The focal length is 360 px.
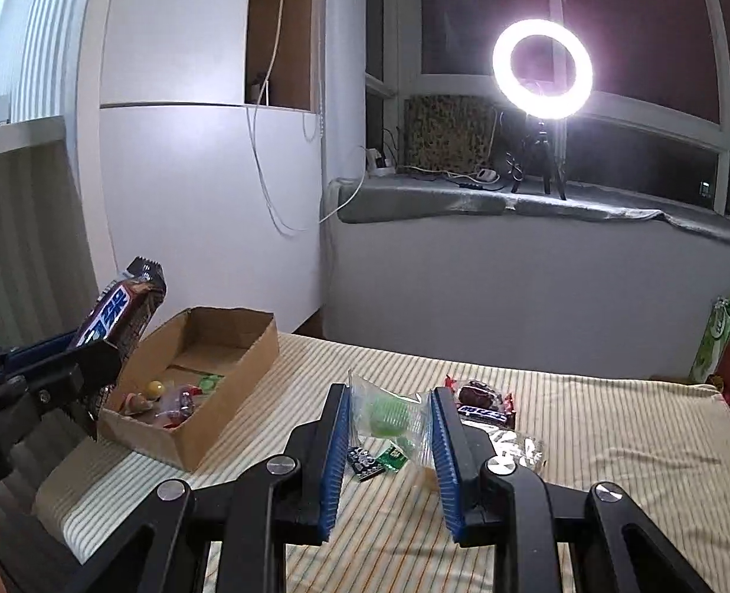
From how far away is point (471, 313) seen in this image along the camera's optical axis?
881mm

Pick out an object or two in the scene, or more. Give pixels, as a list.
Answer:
- clear green-candy packet (386, 416)

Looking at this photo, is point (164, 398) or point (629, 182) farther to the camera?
point (629, 182)

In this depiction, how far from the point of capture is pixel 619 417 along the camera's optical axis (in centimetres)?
33.9

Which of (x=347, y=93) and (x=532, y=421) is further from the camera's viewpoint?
(x=347, y=93)

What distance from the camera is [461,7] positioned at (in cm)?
116.4

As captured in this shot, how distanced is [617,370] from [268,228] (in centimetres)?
93.6

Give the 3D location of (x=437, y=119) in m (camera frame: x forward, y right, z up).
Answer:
(1.341, 0.288, 0.725)

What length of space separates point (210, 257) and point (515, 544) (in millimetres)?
597

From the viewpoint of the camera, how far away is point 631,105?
1.066 meters

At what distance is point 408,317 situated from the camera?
37.33 inches

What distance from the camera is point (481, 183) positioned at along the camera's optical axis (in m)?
0.973

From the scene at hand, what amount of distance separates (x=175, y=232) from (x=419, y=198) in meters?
0.550

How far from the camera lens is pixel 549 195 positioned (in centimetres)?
77.5

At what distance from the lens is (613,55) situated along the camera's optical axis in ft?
3.325

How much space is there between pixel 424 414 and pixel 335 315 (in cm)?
92.0

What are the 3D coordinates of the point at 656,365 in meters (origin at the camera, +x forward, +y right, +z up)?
(0.741, 0.789, -0.185)

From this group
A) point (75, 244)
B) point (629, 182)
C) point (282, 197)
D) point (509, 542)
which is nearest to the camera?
point (509, 542)
